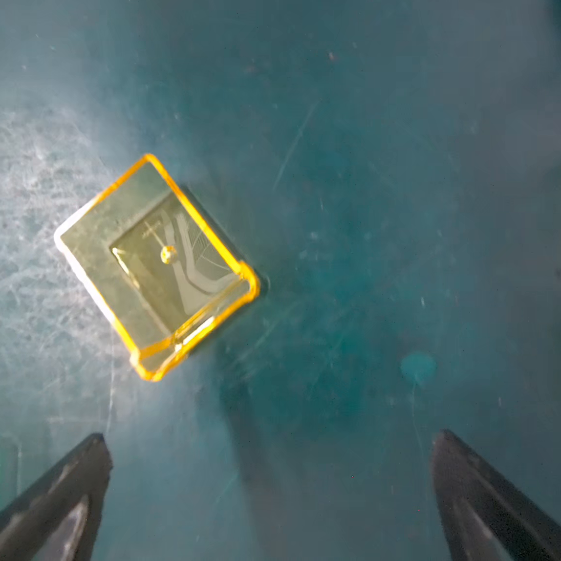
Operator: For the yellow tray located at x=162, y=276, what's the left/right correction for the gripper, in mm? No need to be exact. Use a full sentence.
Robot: To be in line with the yellow tray located at x=162, y=276, the fingertips should slide 45 mm to the left.
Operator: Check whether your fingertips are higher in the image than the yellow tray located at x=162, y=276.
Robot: No.
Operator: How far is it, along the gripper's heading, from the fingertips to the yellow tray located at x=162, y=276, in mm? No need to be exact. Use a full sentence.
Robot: The axial distance from the jaws to the yellow tray located at x=162, y=276 is 64 mm.
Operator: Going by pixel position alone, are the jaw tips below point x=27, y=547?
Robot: No.
